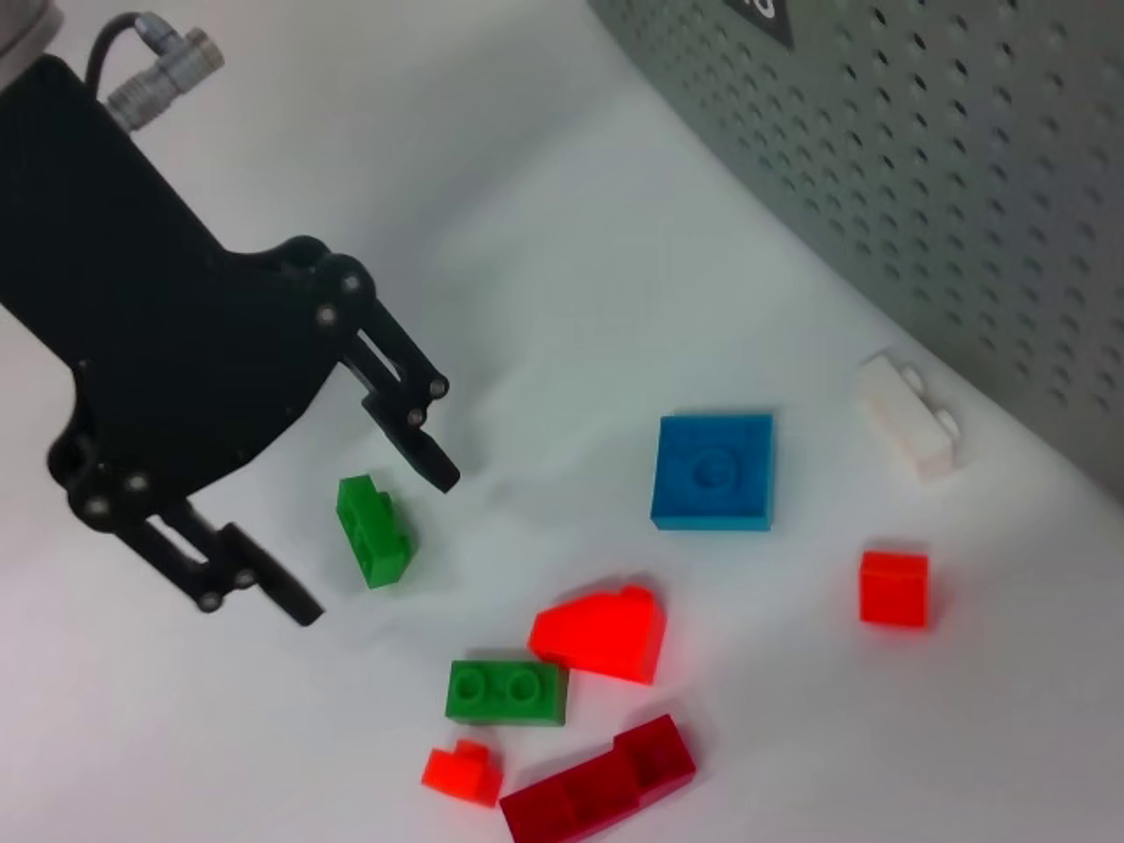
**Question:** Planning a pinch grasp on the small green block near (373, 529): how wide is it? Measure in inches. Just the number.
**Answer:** 0.6

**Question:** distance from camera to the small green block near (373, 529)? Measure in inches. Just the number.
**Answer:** 12.5

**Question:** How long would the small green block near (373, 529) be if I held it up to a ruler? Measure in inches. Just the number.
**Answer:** 1.4

